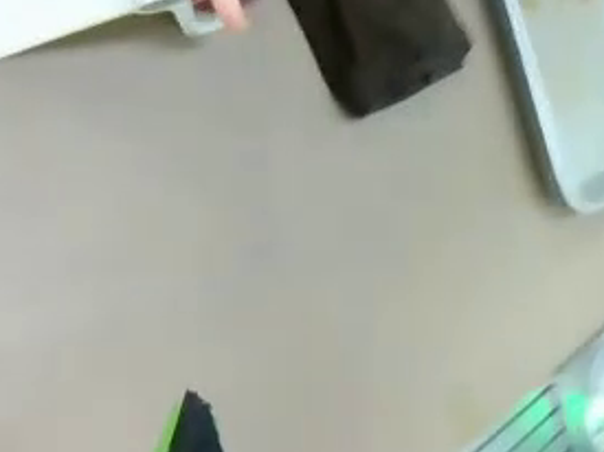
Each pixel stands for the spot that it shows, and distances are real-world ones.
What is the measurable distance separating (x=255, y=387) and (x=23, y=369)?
5.63 inches

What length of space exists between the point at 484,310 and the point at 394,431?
0.427ft

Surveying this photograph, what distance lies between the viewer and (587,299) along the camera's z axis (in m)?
0.70

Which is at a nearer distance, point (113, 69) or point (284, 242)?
point (113, 69)

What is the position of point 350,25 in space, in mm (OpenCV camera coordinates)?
(32, -135, 526)

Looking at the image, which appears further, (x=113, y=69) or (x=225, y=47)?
(x=225, y=47)

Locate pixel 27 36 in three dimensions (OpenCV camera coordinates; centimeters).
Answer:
(-13.7, -9.0, 36.9)

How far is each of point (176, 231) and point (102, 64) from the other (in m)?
0.10

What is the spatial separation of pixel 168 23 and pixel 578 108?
1.444 ft

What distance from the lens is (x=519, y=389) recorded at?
0.62 metres

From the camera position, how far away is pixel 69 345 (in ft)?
1.29

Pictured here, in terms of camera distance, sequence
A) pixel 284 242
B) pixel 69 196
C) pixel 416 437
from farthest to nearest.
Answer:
1. pixel 416 437
2. pixel 284 242
3. pixel 69 196

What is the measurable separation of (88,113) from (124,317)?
0.11 metres

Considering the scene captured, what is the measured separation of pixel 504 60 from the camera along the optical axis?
65.7 cm

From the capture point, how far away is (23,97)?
390 millimetres

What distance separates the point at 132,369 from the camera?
415mm

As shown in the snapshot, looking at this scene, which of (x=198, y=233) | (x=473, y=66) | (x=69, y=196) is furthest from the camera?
(x=473, y=66)

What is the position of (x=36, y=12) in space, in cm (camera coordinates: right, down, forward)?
(-13.2, -10.2, 36.7)

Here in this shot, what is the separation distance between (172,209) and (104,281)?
5.8 cm

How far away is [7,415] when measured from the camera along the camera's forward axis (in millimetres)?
368

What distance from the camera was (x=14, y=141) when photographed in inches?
15.13

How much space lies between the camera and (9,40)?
371 mm

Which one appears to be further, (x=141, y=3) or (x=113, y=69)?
(x=113, y=69)
